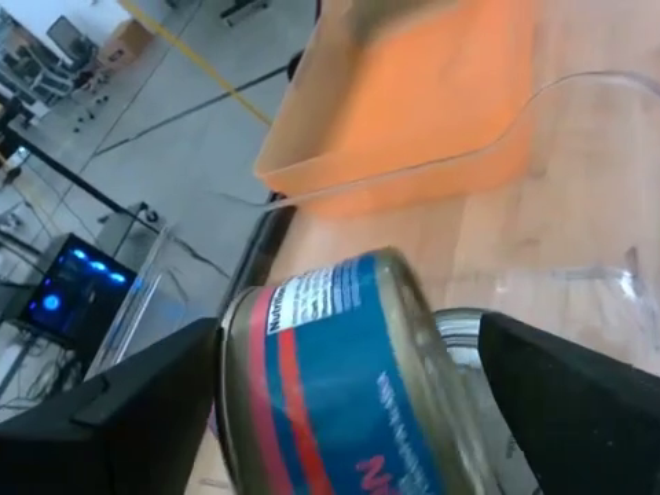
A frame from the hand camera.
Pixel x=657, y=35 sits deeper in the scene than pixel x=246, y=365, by 15.0 centimeters.
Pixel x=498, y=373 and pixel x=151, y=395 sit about 7.2 centimeters from each other.
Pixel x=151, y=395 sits 6.9 centimeters from the camera.
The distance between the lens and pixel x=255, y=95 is 233.1 centimeters.
